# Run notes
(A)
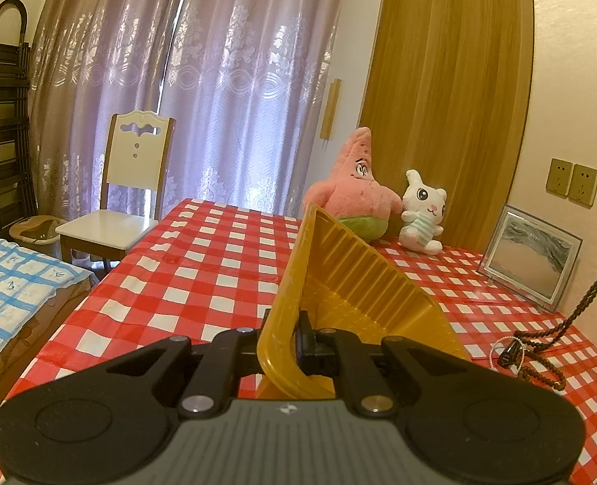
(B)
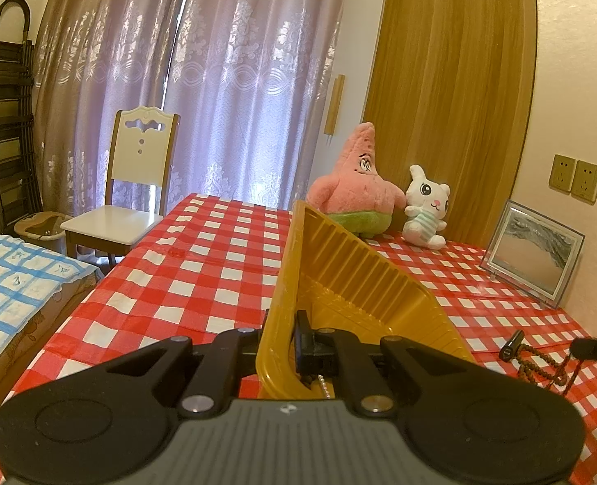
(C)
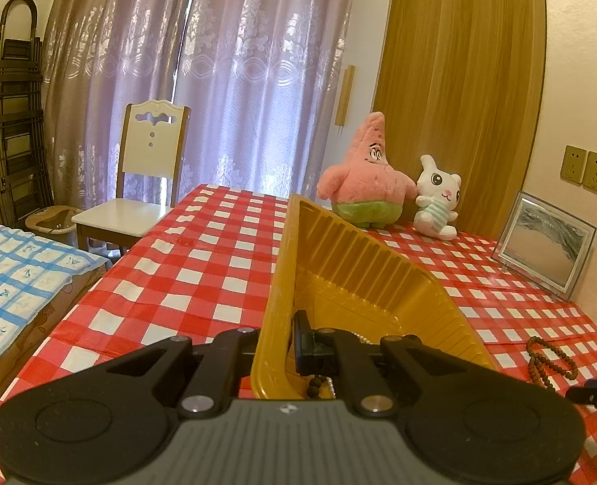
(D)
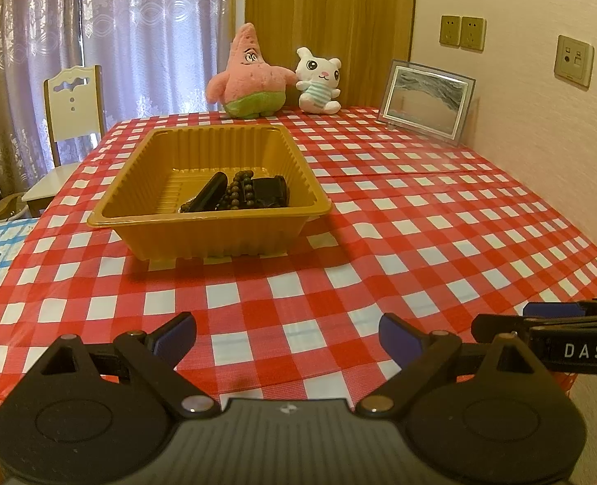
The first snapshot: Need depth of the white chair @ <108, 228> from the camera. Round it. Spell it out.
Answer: One hundred nineteen centimetres.
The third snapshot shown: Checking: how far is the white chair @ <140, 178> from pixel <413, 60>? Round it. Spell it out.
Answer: One hundred forty-two centimetres.
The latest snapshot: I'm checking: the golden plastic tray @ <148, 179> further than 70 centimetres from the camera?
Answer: No.
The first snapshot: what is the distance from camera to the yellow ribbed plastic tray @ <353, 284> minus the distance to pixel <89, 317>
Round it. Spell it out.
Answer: Ten centimetres.
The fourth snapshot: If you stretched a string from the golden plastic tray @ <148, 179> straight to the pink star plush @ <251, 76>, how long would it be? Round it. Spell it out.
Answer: Forty-two centimetres.
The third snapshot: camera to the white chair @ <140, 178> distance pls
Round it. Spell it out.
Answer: One hundred forty-seven centimetres.
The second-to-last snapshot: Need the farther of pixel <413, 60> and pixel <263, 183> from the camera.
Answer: Pixel <263, 183>.
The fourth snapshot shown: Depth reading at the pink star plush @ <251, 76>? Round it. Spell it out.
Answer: Sixty-two centimetres.
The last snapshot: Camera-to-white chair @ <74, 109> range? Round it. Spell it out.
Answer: One hundred sixteen centimetres.
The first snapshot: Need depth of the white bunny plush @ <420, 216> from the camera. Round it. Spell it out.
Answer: Sixty-four centimetres.
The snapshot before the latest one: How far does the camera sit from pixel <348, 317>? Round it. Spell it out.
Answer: Thirty centimetres.
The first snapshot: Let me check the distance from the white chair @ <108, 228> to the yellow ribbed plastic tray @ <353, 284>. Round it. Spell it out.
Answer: One hundred twenty-six centimetres.
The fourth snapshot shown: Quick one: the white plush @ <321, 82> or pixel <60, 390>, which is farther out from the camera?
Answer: The white plush @ <321, 82>.
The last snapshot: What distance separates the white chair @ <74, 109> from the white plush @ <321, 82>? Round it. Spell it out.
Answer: One hundred thirty-four centimetres.
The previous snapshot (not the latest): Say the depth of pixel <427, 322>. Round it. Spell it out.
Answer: Thirty centimetres.
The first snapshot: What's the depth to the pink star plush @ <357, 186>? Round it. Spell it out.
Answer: Sixty centimetres.
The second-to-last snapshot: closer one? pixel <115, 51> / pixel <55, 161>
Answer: Pixel <115, 51>.
